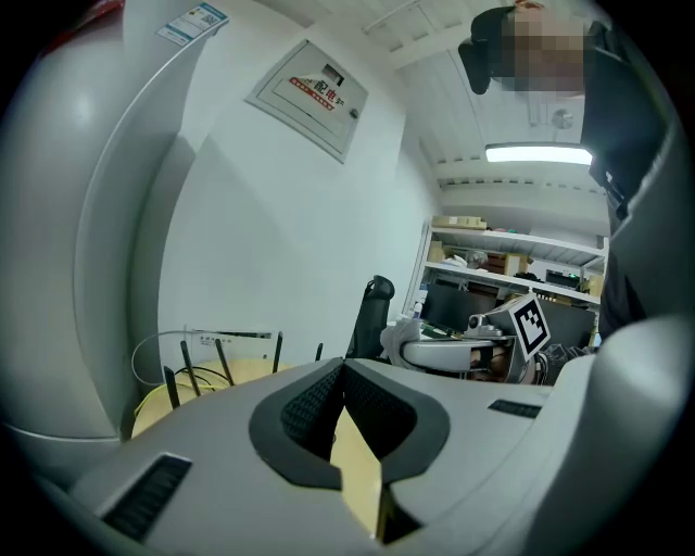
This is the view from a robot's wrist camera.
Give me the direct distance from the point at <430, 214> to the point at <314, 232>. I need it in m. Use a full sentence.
distance from the point at <430, 214> to the point at <314, 232> is roughly 2.04 meters
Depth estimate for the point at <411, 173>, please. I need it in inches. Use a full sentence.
The distance between the lens and the point at <411, 173> is 60 inches.
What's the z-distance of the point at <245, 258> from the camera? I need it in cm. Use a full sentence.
The depth of the point at <245, 258> is 51 centimeters.
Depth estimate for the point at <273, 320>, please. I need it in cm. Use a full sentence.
The point at <273, 320> has a depth from the camera of 62 centimeters.
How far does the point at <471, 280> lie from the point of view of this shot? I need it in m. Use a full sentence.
The estimated depth of the point at <471, 280> from the camera is 1.98 meters.
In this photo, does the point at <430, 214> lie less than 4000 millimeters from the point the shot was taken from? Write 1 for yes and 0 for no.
1
